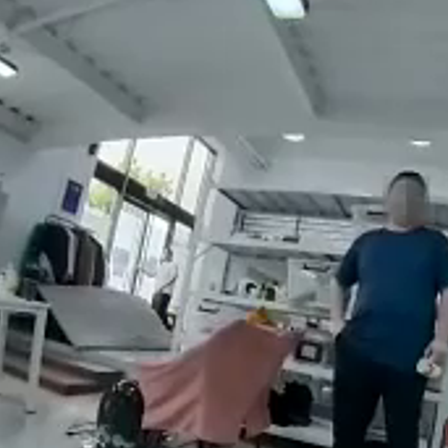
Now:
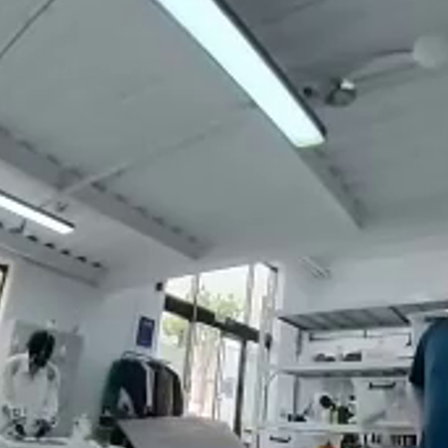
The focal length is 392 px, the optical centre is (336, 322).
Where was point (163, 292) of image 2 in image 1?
[95, 156]
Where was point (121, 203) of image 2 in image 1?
[71, 51]
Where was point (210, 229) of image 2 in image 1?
[160, 91]
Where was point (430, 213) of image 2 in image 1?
[389, 116]
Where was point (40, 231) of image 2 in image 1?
out of view
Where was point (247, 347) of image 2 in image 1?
[175, 228]
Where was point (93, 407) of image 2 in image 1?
[11, 270]
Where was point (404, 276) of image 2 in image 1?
[348, 176]
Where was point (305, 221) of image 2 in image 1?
[261, 100]
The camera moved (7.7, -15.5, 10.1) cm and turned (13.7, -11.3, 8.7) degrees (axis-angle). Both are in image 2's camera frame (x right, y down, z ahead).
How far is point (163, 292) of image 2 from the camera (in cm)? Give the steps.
In image 1: (95, 156)
Lens distortion: too large to triangulate
Depth by eye ≈ 583.2 cm
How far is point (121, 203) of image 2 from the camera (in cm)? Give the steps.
In image 1: (71, 51)
Lens distortion: too large to triangulate
Depth by eye ≈ 334.4 cm
